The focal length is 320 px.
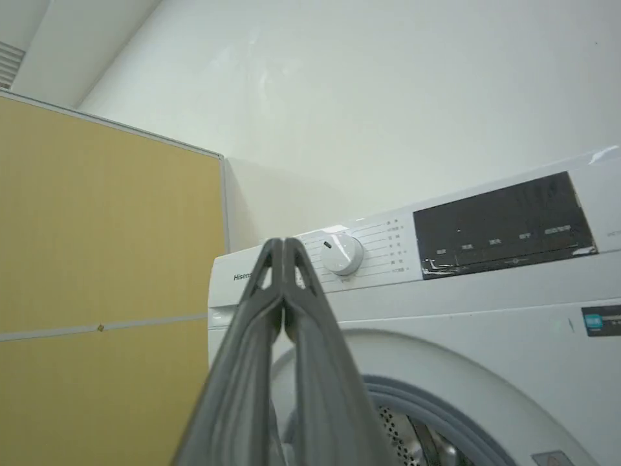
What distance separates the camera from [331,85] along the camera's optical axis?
1063 mm

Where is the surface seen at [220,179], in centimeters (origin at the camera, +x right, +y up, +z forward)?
(-39.1, 23.2, 135.0)

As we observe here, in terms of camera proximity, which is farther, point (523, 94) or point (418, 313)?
point (523, 94)

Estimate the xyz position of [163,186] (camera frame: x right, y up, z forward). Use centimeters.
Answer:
(-54.6, 17.1, 112.7)

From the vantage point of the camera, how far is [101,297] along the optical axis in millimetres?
896

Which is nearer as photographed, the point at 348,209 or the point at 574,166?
the point at 574,166

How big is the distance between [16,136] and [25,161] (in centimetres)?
7.7

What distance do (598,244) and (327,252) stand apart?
0.898 ft

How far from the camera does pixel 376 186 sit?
945 millimetres

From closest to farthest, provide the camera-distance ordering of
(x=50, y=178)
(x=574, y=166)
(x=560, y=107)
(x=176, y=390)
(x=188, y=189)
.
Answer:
1. (x=574, y=166)
2. (x=560, y=107)
3. (x=50, y=178)
4. (x=176, y=390)
5. (x=188, y=189)

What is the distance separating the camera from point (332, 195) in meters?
1.03

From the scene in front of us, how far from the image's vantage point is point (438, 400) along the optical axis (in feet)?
1.20

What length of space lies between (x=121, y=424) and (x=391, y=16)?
1470mm

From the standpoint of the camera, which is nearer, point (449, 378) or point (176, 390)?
point (449, 378)

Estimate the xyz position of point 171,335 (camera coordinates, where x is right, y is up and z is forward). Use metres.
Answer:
(-0.480, -0.355, 1.047)

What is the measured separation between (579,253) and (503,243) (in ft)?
0.20

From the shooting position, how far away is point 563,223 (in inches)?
12.24

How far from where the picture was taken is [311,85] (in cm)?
111.1

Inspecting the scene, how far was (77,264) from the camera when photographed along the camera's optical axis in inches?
34.07

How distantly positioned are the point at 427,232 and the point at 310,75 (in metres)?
0.93

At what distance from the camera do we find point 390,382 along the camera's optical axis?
0.40 metres

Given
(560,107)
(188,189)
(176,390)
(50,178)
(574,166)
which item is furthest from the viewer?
(188,189)

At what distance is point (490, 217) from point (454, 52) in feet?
2.28
